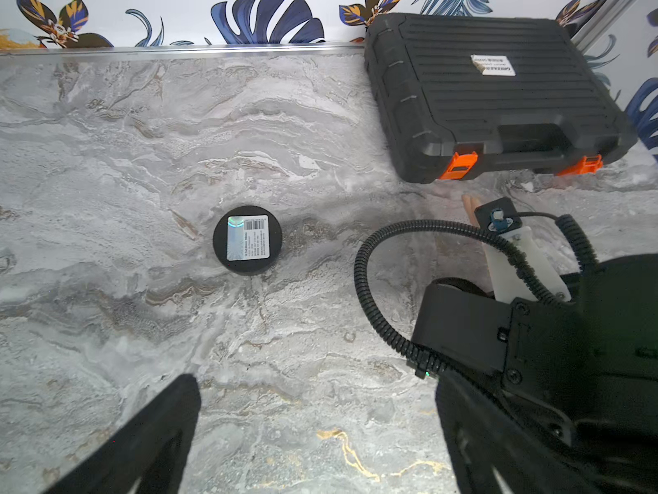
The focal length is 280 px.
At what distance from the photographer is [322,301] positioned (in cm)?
33.7

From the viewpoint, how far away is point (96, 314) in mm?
296

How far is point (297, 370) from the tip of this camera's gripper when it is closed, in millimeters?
228

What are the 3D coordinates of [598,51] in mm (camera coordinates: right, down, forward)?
(596, -405, 613)

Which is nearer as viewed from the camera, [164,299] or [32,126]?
[164,299]

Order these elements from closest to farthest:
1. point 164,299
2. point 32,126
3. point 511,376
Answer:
1. point 511,376
2. point 164,299
3. point 32,126

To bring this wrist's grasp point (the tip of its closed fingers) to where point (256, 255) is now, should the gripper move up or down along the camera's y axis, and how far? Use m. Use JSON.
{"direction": "up", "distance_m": 0.038}

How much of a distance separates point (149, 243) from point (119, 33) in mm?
354

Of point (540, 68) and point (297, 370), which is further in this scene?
point (540, 68)

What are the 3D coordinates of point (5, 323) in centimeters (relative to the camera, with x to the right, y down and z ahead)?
(-33.9, 7.6, 28.1)

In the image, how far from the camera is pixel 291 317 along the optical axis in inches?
12.83

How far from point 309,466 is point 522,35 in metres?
0.673

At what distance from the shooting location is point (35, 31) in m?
0.392

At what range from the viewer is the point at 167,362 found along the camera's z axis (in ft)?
0.958

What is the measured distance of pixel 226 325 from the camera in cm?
31.3

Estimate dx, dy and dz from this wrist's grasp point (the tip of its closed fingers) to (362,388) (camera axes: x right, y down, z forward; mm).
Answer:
(39, 98, 215)

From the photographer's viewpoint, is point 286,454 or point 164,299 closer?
point 286,454

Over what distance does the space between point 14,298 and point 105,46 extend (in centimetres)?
39.3

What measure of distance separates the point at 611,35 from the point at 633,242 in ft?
1.513

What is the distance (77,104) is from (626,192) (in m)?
0.884

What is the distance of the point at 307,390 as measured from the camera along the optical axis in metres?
0.303

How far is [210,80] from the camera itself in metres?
0.432

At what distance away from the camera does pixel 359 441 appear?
29.4 cm

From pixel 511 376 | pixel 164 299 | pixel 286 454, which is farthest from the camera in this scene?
pixel 164 299

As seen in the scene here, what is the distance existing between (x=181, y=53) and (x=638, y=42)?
91.7 centimetres

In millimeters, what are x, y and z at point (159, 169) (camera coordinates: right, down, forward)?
(-232, -99, 365)

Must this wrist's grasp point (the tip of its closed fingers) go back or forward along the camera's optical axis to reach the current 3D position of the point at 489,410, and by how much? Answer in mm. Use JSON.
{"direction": "back", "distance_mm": 19}
